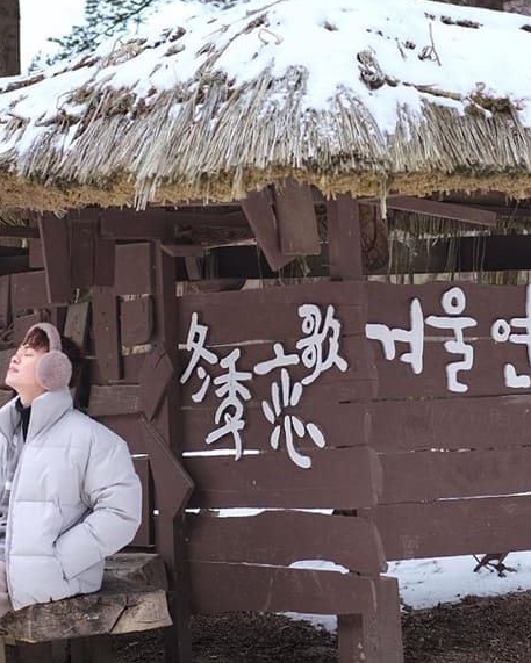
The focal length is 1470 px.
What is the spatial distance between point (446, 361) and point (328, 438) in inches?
25.4

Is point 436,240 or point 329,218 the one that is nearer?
point 329,218

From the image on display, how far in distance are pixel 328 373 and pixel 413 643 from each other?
6.37 feet

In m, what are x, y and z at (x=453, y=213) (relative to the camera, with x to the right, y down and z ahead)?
(0.83, -0.53, 6.53)

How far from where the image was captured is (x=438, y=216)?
684cm

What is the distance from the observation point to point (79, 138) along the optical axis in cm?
580

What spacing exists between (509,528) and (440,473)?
47 cm

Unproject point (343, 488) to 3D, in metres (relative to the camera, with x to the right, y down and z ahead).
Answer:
(0.31, 0.63, 5.95)

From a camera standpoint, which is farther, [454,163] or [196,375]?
[196,375]

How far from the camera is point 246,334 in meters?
6.25

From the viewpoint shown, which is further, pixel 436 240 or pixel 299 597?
pixel 436 240

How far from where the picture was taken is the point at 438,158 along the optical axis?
533cm

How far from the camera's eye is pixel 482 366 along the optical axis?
6347 mm

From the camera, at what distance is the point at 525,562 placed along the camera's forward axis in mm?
8959

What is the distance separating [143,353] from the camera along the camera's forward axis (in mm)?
6655

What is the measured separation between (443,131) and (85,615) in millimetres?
2297

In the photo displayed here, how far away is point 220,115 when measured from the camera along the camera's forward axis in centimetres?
543

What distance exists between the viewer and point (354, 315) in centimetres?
591

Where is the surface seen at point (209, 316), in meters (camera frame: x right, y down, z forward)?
(-0.24, -0.07, 6.39)

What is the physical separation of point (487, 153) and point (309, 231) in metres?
0.80

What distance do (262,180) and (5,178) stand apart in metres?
1.25
